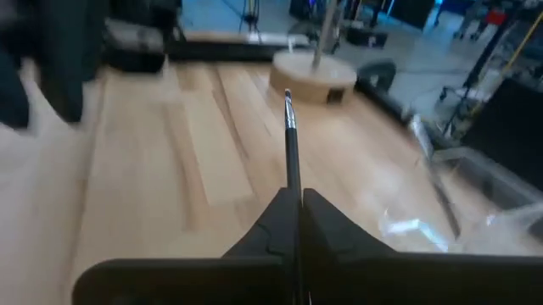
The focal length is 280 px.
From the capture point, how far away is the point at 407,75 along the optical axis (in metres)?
3.176

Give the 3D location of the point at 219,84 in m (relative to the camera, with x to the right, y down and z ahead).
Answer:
(-0.076, -0.106, 0.417)

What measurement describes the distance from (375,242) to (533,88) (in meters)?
2.261

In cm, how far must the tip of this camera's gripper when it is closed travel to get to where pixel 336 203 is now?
16.2

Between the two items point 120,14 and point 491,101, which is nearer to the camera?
point 120,14

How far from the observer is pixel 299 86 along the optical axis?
40.5 centimetres

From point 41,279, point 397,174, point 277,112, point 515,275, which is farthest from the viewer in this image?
point 277,112

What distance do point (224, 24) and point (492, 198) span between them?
3.381m

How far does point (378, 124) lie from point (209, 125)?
24.2cm

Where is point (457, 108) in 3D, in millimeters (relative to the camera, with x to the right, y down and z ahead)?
(1769, -429, 2551)

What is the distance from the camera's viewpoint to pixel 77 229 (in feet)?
0.648

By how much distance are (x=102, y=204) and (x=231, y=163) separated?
0.118 metres

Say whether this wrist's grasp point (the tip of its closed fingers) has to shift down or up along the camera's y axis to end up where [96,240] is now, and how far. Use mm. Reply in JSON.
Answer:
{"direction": "down", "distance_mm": 43}

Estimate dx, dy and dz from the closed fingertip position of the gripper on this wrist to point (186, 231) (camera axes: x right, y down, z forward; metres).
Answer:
(-0.074, 0.041, 0.101)

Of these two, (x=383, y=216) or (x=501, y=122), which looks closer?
(x=383, y=216)

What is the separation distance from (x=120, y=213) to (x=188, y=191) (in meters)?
0.055

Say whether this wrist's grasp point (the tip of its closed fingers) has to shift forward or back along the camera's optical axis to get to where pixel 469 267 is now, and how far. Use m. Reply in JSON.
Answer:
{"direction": "back", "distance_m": 0.074}

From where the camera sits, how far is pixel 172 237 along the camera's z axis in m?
0.205

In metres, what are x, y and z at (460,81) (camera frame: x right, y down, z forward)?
(2.303, -0.868, 3.276)

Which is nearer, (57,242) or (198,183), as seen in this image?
(57,242)

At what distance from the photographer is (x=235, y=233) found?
0.217 meters

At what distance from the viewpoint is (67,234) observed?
193 mm

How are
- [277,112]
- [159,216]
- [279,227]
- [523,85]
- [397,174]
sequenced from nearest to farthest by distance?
[279,227] < [159,216] < [397,174] < [277,112] < [523,85]

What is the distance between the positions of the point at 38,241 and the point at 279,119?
0.878 ft

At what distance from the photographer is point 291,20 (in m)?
3.576

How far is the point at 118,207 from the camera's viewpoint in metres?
0.217

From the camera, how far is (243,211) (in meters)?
0.235
